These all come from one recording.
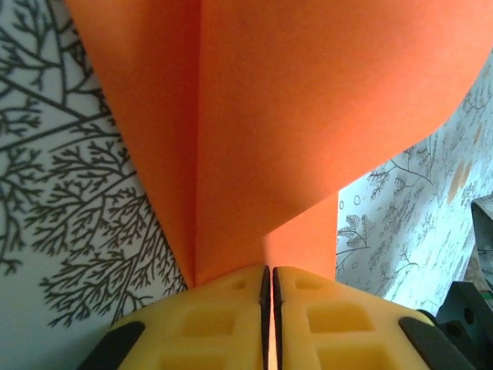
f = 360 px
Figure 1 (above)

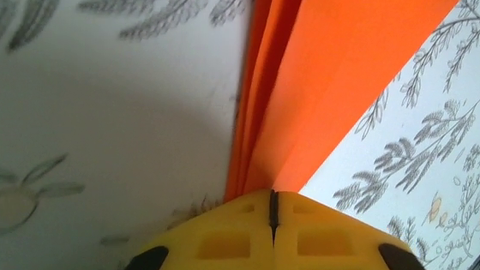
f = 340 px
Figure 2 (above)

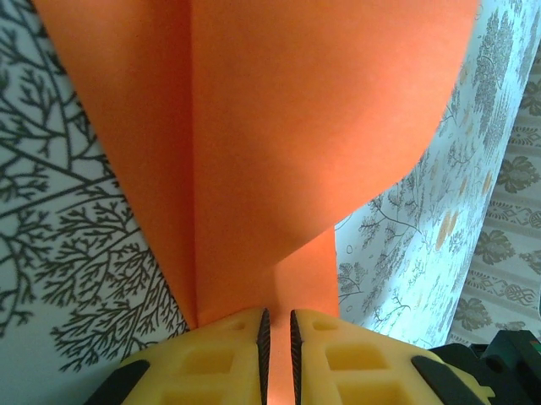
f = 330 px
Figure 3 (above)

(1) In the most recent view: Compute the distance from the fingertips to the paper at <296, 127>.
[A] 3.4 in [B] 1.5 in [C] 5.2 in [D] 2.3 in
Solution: D
